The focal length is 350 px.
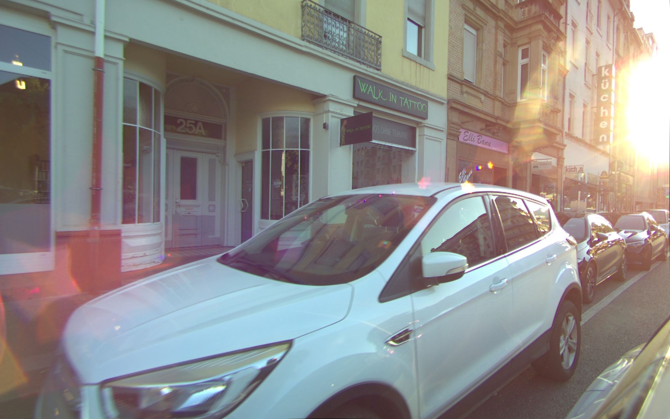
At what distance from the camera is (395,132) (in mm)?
9676

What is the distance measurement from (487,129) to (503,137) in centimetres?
105

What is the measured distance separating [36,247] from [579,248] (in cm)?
655

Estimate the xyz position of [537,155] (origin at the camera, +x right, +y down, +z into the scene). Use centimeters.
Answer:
(938, -219, 1571)

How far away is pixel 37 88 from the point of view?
483 centimetres

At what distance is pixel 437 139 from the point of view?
10.5m

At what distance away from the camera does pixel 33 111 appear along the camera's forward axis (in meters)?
4.80

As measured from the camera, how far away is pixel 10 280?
4407 mm

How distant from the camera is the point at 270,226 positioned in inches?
116

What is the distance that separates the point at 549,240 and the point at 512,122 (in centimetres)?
1212

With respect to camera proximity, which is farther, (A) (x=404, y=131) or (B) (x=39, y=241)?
(A) (x=404, y=131)

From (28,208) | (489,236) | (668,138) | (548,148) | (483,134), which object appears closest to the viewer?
(489,236)

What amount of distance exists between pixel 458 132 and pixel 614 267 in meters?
5.37

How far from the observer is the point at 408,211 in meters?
2.14

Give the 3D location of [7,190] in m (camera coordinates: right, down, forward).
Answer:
(-7.55, -0.34, 8.10)

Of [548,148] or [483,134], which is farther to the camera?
[548,148]

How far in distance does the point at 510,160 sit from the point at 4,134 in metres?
15.8

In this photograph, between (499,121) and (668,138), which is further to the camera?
(668,138)

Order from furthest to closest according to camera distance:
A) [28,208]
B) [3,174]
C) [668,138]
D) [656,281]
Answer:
[668,138] > [3,174] > [656,281] > [28,208]

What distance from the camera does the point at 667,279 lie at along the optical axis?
7254 millimetres

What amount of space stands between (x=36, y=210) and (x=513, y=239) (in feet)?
19.1

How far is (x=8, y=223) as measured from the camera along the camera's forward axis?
14.7ft

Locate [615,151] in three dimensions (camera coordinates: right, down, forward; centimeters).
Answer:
(2165, -394, 2631)
